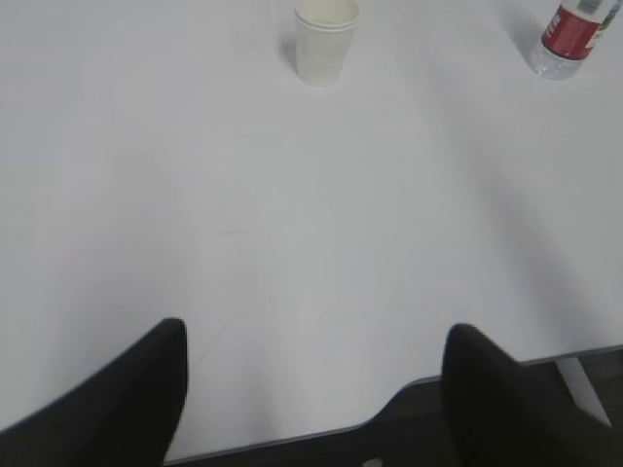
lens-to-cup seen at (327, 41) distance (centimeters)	47.2
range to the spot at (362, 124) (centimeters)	47.7
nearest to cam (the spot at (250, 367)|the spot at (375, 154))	spot at (250, 367)
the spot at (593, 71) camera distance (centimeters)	57.3
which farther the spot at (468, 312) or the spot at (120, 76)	spot at (120, 76)
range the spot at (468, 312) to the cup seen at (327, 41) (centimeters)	28.9
